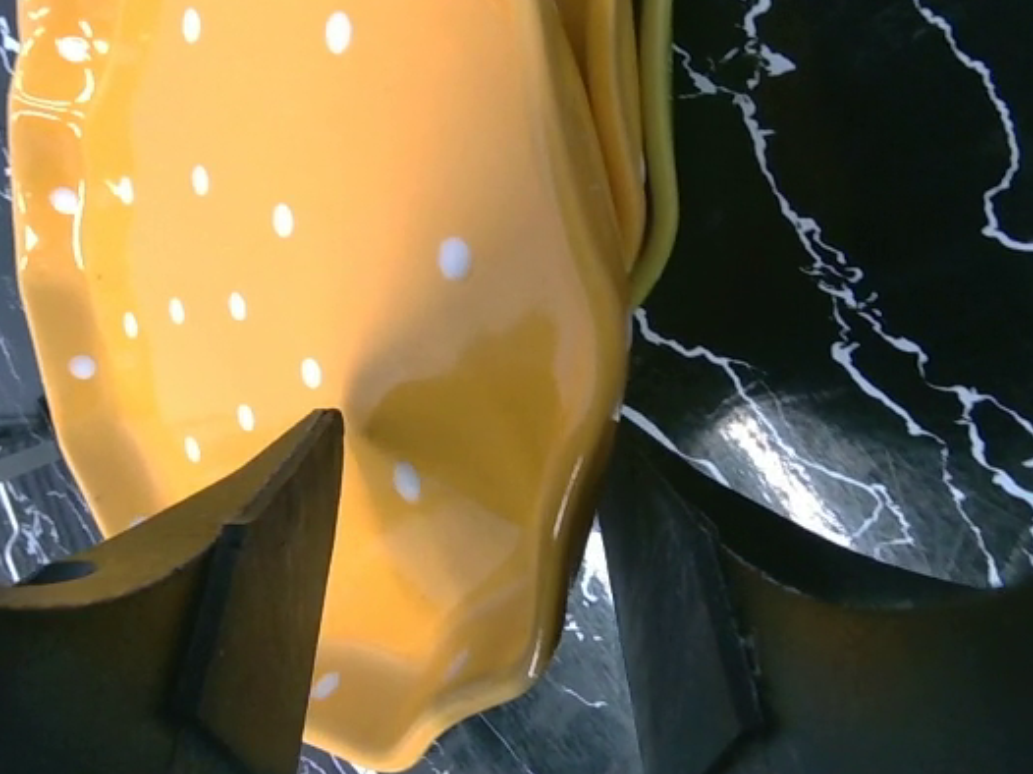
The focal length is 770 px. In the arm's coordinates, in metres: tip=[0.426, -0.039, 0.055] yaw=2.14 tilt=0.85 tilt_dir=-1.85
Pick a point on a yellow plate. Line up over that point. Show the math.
Yellow plate: at (313, 173)
Where the gripper would land: (466, 428)
Offset right in the image ≈ -0.041 m
Offset up in the image ≈ 0.047 m
Image right, in the arm's axes = (cos(yaw), sin(yaw)) = (cos(2.14), sin(2.14)) = (-0.539, 0.842)
Image up, in the arm's axes = (-sin(yaw), cos(yaw)) = (-0.842, -0.539)
Move = offset right × image right + offset up × image up = -0.041 × (-0.539, 0.842) + 0.047 × (-0.842, -0.539) = (-0.017, -0.060) m
Goal = tip + move = (0.426, -0.039) + (-0.017, -0.060) = (0.409, -0.099) m
Distance to move = √((-0.017)² + (-0.060)²) = 0.062 m
Already lined up (within 0.02 m)? 0.062 ≥ 0.02, so no
